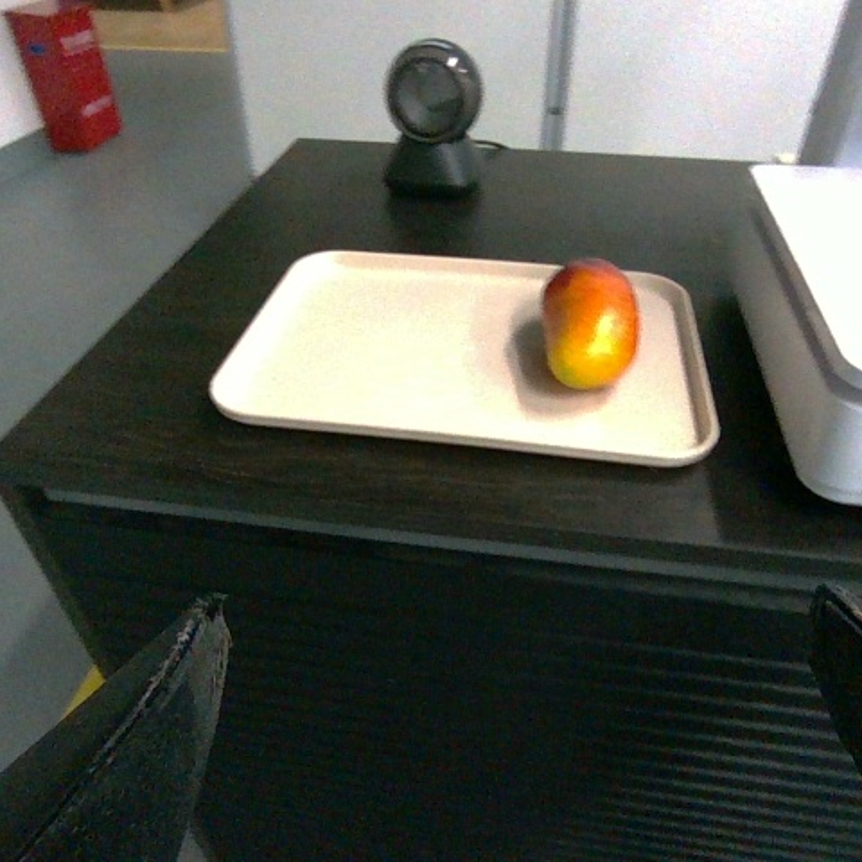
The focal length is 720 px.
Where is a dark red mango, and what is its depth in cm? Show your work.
Pixel: (591, 322)
Edge pixels: (542, 329), (639, 321)
Span in the image = sqrt((639 - 542)**2 + (329 - 321)**2) = 97 px
Actual span ~ 5.9 cm
Depth = focal length * actual span / span in the image = 720 * 5.9 / 97 = 43.8 cm
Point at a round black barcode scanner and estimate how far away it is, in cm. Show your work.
Pixel: (431, 112)
Edge pixels: (390, 117), (476, 117)
Span in the image = 476 - 390 = 86 px
Actual span ~ 8.3 cm
Depth = focal length * actual span / span in the image = 720 * 8.3 / 86 = 69.5 cm
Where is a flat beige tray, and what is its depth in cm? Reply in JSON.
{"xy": [397, 351], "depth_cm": 49.4}
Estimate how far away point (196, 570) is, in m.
0.435
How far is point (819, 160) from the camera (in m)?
0.620
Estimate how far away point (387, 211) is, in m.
0.686
